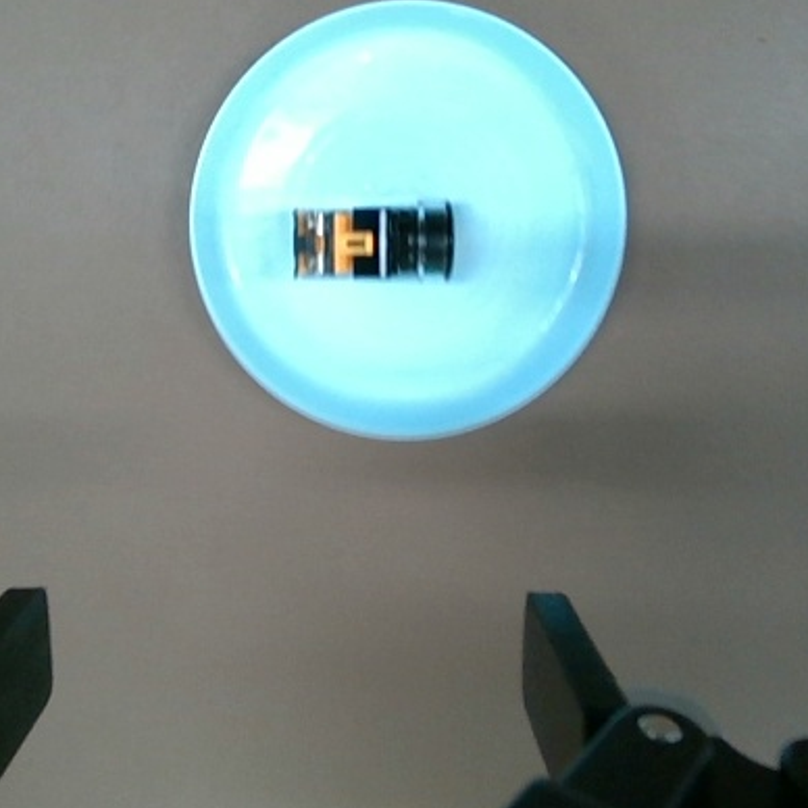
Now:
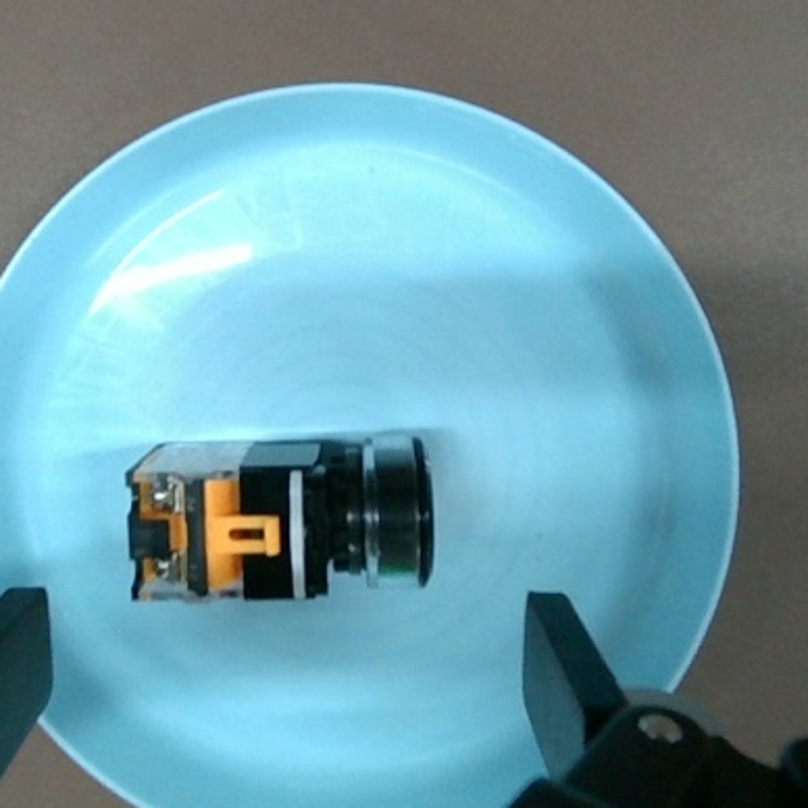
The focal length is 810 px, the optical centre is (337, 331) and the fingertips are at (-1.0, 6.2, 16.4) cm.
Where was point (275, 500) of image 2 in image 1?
[372, 223]
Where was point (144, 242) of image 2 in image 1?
[295, 91]
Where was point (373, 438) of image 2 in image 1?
[424, 202]
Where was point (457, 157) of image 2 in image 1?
[478, 43]
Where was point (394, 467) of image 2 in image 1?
[435, 216]
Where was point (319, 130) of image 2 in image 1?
[399, 26]
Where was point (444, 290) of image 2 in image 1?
[467, 122]
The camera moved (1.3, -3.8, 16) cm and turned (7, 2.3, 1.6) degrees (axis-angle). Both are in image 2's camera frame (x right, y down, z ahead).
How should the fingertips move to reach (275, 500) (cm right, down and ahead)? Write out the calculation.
Match in image 1: (372, 223)
Lens distortion: small
Corrected for the turn = (372, 223) rotated by (-7, -2.3, -1.6) degrees = (338, 322)
Shift in y = 322 - 500 = -178 px
Pixels from centre = 322 - 331 = -9 px
Depth = (focal length × move down - pixels from centre × move ahead) / shift = (810 × (-3.8) - (-9) × 16) / (-178) = (-3078 - (-144)) / (-178) = -2934 / (-178) = 16.5 cm
Right of the camera = (x - centre x) × depth / focal length = (275 - 337) × 16.5 / 810 = -1.3 cm
Down from the camera = (y - centre y) × depth / focal length = (500 - 331) × 16.5 / 810 = 3.4 cm
Offset = (right, down, depth) - fingertips = (-1.3, 3.4, 16.5) - (-1.0, 6.2, 16.4) = (-0.3, -2.8, 0.1) cm
If I closed now, would that point be between the fingertips? no
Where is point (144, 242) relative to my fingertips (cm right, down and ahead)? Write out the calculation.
Match in image 1: (295, 91)
Lens distortion: small
Corrected for the turn = (295, 91) rotated by (-7, -2.3, -1.6) degrees = (259, 197)
Shift in x = 259 - 144 = 115 px
Pixels from centre = 259 - 337 = -78 px
Depth = (focal length × move right - pixels from centre × move ahead) / shift = (810 × 1.3 - (-78) × 16) / 115 = (1053 - (-1248)) / 115 = 2301 / 115 = 20.0 cm
Right of the camera = (x - centre x) × depth / focal length = (144 - 337) × 20.0 / 810 = -4.8 cm
Down from the camera = (y - centre y) × depth / focal length = (242 - 331) × 20.0 / 810 = -2.2 cm
Offset = (right, down, depth) - fingertips = (-4.8, -2.2, 20.0) - (-1.0, 6.2, 16.4) = (-3.8, -8.4, 3.6) cm
If I closed now, would that point be between the fingertips? no
